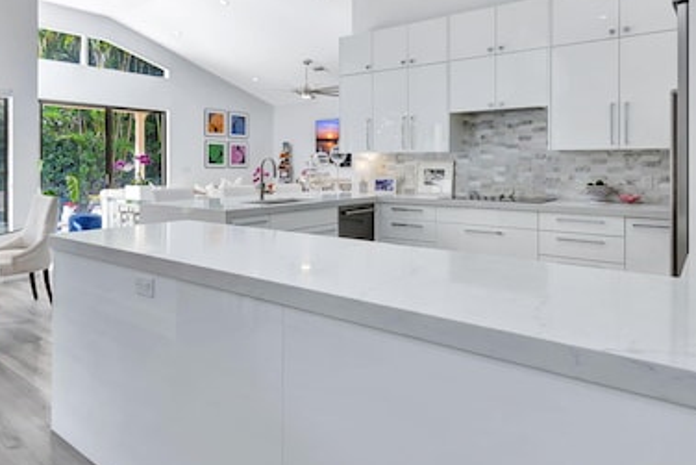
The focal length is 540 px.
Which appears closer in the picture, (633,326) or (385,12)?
(633,326)

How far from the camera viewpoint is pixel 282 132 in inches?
496

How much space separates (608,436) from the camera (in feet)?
2.98

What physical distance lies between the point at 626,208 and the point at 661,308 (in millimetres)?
2746

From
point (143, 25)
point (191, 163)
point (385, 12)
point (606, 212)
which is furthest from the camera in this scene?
point (191, 163)

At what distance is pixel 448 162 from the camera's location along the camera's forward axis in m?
4.94

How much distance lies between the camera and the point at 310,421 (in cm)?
134

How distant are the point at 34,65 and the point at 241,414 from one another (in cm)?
526

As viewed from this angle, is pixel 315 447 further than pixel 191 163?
No

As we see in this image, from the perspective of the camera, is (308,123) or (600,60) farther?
(308,123)

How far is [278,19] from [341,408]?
7746 millimetres

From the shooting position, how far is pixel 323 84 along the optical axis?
423 inches

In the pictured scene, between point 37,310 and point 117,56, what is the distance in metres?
6.87

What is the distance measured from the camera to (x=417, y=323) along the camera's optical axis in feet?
3.58

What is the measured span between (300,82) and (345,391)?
1011 cm

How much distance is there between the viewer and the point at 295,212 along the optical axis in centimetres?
390

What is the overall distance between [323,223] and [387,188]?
44.0 inches

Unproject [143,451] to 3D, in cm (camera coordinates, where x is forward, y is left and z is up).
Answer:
(189, 71, -74)

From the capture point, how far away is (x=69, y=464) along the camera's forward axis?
2.14 m

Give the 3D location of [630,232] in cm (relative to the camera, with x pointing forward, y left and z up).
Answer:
(356, -176, 2)

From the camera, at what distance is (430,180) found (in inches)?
198

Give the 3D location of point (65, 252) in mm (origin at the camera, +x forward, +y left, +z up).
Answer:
(2175, 1172, -81)

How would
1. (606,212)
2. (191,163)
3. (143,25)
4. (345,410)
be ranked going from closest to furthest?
(345,410) → (606,212) → (143,25) → (191,163)
